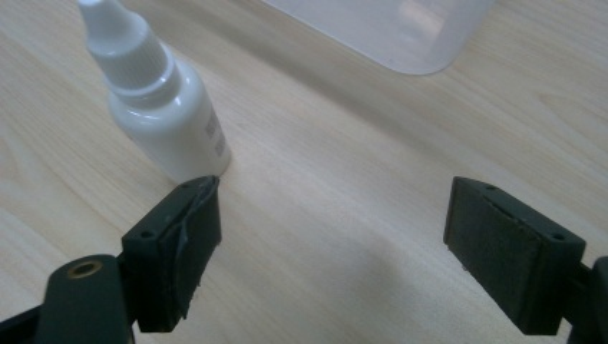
Nearer to camera: point x=23, y=125, or point x=524, y=37? -> Point x=23, y=125.
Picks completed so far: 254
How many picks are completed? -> 254 picks
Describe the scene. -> A small white plastic bottle stands on a light wood-grain surface, near the left finger of an open black gripper. Part of a translucent plastic container is visible at the top edge. The space between the gripper's fingers is empty.
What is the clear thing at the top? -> It looks like a translucent plastic container or tray, only partly in view.
Point x=38, y=281 or point x=529, y=68, farther from camera? -> Point x=529, y=68.
How far does the camera sit from the bottle at x=161, y=101? Give it in centimetres. Round it. Spell it out. -> Nine centimetres.
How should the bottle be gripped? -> Gently, around its body.
